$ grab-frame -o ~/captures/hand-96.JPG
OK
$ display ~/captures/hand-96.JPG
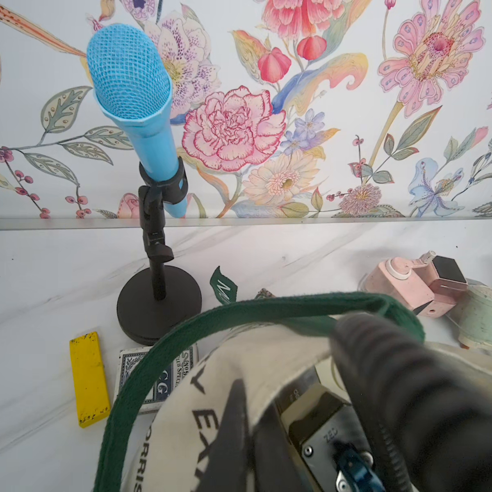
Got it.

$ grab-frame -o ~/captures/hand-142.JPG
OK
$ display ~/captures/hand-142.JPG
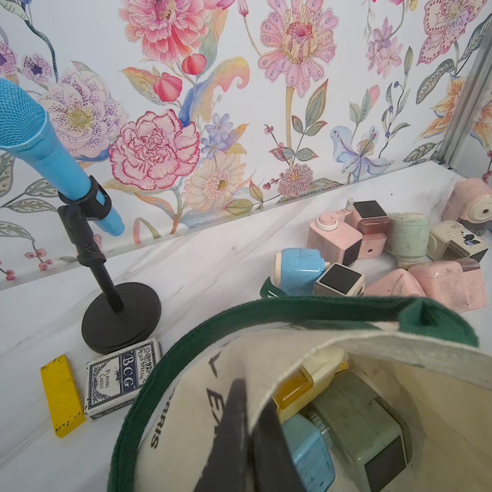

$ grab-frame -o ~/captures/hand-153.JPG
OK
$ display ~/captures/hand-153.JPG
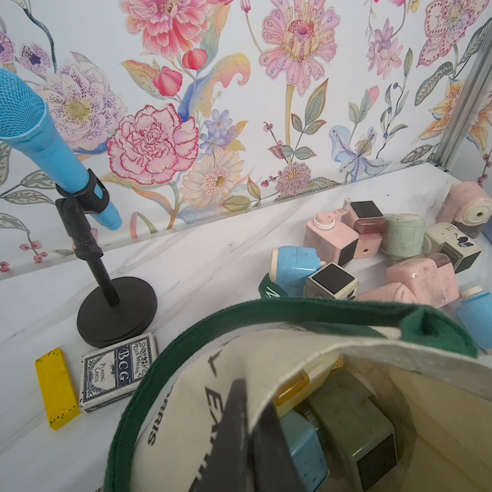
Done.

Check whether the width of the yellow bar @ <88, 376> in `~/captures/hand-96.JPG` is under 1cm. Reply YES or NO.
NO.

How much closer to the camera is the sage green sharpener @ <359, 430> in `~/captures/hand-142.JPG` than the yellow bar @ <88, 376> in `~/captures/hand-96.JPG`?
6.8cm.

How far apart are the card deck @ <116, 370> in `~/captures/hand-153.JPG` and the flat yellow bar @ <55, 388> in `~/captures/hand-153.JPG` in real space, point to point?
7.3cm.

